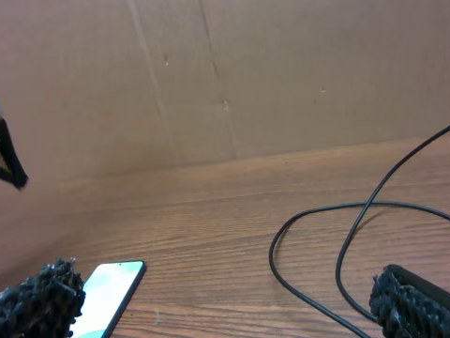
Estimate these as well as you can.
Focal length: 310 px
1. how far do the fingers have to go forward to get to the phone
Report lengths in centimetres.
Something like 21.2cm.
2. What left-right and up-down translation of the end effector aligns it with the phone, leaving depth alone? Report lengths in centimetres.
Needs 15.3cm left and 21.7cm down to point at the phone.
